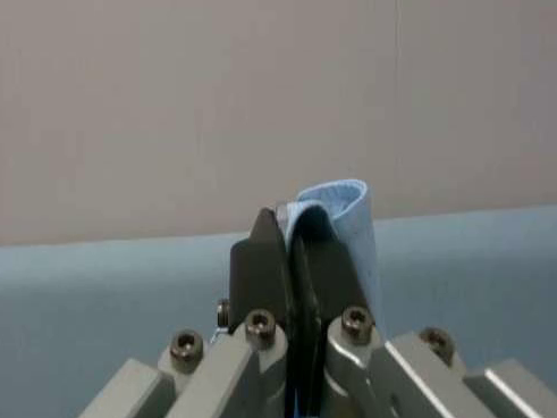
Tell me the distance from the viewpoint to the surface at (x=213, y=367). In cm, please. Round it. -> Looks like 8 cm.
Tell me the distance from the viewpoint to the surface at (x=133, y=329). In cm, please. Round it. -> Looks like 62 cm.
Tell me the distance from the viewpoint to the surface at (x=293, y=132). In cm, please. Round it. -> Looks like 66 cm.
